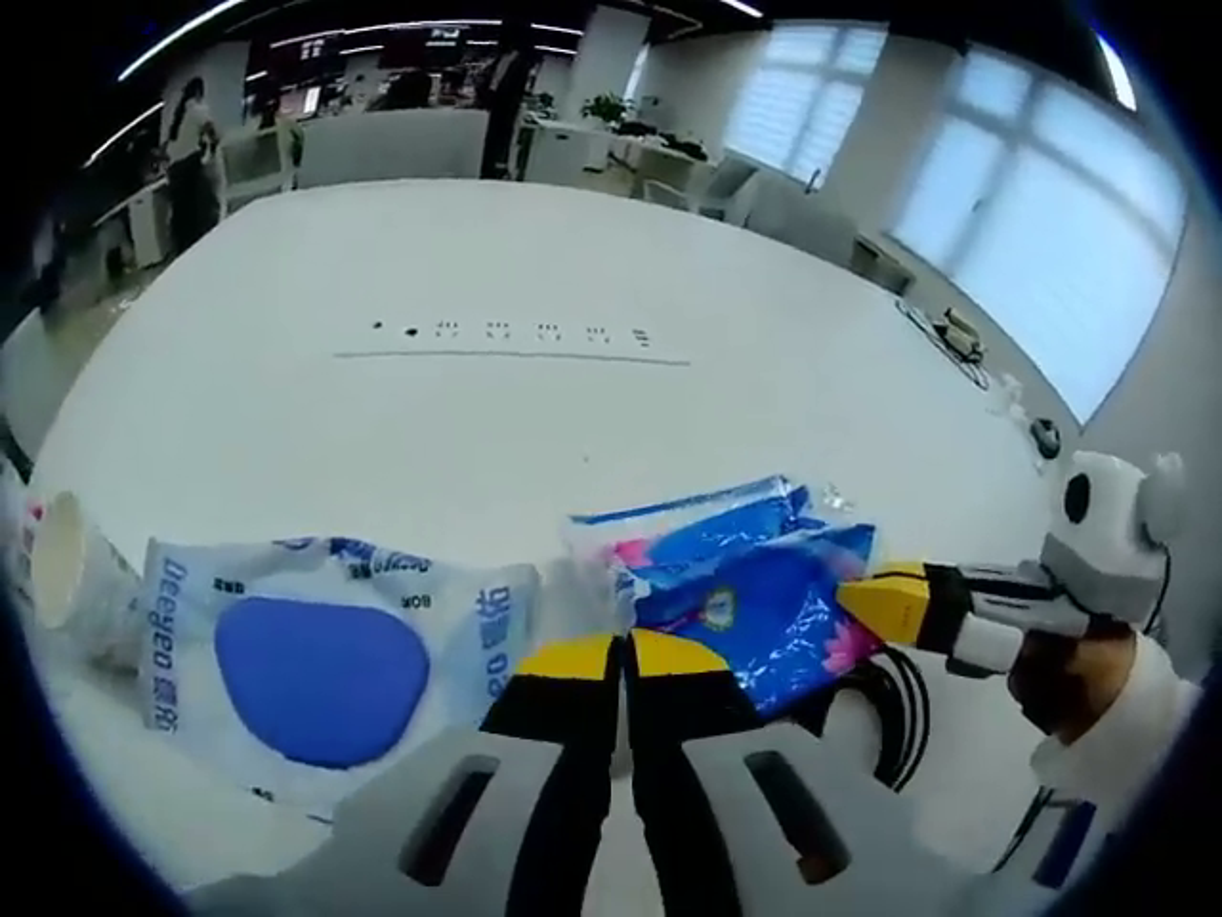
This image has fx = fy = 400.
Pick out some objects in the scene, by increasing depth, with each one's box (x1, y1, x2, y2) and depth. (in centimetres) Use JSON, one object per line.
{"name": "office chair", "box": [643, 180, 691, 212], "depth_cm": 204.8}
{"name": "green potted plant", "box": [580, 94, 630, 128], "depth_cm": 241.6}

